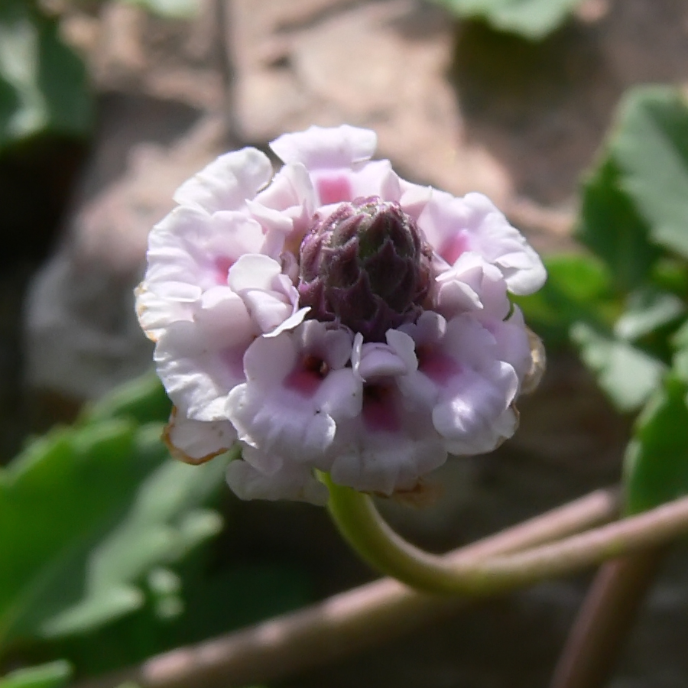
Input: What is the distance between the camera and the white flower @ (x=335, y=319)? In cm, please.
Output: 5.4 cm
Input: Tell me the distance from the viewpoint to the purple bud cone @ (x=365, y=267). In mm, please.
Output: 53 mm
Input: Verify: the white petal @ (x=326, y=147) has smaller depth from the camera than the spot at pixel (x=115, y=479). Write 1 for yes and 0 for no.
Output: 1
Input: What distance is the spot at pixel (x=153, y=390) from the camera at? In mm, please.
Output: 84 mm
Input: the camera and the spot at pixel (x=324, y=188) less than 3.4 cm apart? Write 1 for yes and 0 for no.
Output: 0
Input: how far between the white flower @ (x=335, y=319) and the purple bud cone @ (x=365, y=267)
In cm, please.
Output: 0.2 cm
